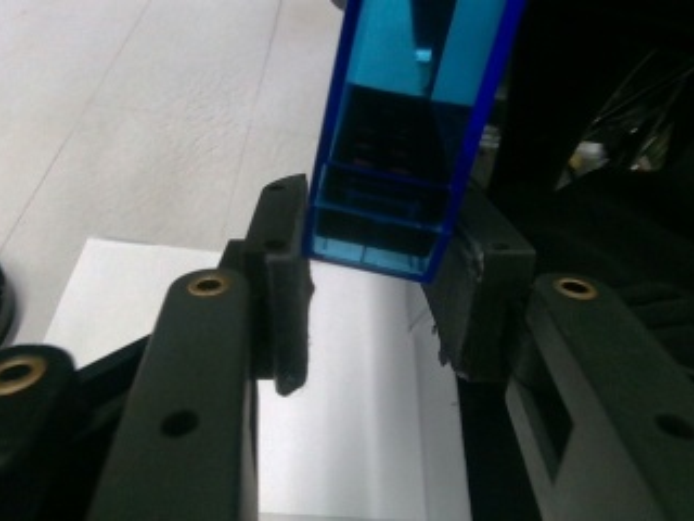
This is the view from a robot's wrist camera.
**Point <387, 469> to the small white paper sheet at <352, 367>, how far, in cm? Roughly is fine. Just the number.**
4

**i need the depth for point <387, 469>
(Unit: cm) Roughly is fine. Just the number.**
17

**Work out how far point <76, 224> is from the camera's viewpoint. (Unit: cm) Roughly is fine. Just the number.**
21

